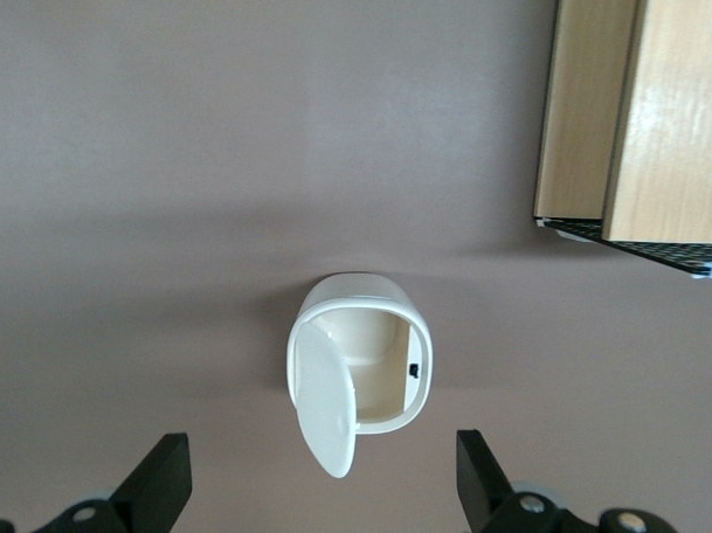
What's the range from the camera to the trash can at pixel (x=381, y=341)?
About 53.6cm.
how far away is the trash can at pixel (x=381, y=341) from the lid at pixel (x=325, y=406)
About 16.3cm.
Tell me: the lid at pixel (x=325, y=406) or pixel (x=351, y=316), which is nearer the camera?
The lid at pixel (x=325, y=406).
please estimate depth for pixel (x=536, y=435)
About 58.0cm.
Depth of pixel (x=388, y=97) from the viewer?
About 48.6cm.
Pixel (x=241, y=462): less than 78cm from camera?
Yes.
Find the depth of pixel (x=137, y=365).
About 55.2cm.
